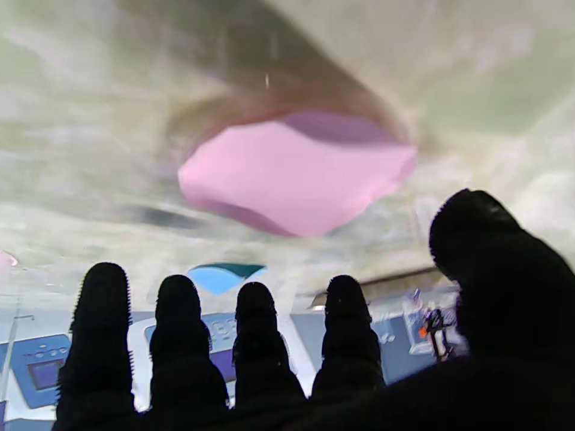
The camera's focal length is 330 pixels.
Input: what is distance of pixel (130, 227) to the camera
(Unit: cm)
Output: 18.3 cm
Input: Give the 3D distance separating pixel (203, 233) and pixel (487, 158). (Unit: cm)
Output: 15.5 cm
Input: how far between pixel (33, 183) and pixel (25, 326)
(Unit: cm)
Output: 48.6 cm
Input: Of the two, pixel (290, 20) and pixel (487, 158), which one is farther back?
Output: pixel (487, 158)
